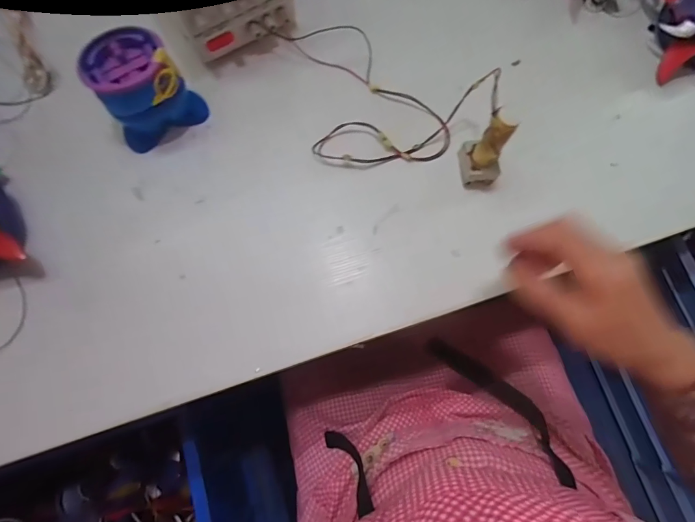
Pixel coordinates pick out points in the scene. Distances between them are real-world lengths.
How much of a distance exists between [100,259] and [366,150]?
11.69 inches

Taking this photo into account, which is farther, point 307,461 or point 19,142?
point 307,461

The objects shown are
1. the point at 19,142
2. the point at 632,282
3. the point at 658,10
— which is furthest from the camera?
the point at 658,10

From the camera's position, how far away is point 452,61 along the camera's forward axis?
43.6 centimetres

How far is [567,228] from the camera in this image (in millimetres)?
271

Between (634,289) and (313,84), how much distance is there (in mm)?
377

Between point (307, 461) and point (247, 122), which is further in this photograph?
point (307, 461)

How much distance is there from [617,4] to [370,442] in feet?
2.100

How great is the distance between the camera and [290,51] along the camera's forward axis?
1.442 feet

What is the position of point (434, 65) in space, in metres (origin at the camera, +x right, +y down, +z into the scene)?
(0.103, -0.231, 0.435)

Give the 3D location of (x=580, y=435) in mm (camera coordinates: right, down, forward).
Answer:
(292, 217, 460)

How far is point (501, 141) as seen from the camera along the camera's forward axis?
33.5 centimetres

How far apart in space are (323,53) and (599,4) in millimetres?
346

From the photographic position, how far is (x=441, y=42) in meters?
0.442

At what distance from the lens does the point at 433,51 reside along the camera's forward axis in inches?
17.29

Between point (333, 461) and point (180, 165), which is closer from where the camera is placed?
point (180, 165)

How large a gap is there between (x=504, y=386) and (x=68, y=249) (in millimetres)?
535

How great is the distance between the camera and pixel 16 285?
0.365 m

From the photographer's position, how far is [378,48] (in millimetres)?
436

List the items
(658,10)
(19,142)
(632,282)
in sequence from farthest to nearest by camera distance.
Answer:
(658,10), (19,142), (632,282)

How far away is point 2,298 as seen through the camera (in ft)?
1.173

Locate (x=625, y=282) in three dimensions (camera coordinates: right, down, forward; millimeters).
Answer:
(188, 14, 249)

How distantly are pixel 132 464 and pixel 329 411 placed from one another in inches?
10.38
